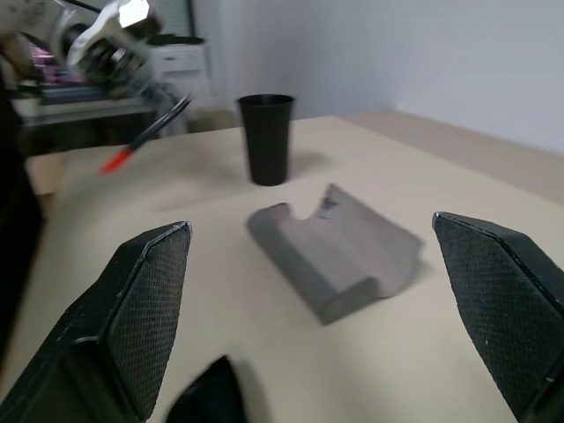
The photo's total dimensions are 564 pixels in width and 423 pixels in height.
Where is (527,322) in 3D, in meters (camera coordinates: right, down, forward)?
(0.046, 0.021, 0.064)

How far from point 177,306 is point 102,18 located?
384mm

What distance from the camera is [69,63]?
0.369 metres

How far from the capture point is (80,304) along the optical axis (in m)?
0.060

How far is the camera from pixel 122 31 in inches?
14.25

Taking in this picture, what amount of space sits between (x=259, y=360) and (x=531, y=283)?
204 mm

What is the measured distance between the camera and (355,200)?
1.216ft

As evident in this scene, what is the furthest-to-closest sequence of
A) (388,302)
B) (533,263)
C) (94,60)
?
1. (94,60)
2. (388,302)
3. (533,263)

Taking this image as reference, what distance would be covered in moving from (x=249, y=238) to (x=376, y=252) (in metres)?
0.132

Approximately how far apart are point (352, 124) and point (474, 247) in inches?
29.42

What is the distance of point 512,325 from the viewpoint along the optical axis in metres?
0.067

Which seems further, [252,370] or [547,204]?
[547,204]

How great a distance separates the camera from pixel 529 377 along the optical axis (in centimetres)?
6.3

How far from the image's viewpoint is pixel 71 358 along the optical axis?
0.053 metres

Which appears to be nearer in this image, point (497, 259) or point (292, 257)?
point (497, 259)

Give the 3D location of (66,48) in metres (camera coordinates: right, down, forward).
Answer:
(-0.229, -0.173, 0.368)

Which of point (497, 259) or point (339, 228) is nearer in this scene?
point (497, 259)

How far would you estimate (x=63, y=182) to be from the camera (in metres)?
0.526

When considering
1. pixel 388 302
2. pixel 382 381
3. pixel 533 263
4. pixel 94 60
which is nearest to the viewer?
pixel 533 263

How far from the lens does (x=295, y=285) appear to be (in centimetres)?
29.0

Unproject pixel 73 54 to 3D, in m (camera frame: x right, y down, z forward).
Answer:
(-0.218, -0.163, 0.362)

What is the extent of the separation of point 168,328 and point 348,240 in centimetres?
30.2

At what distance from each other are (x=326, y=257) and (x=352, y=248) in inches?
1.27
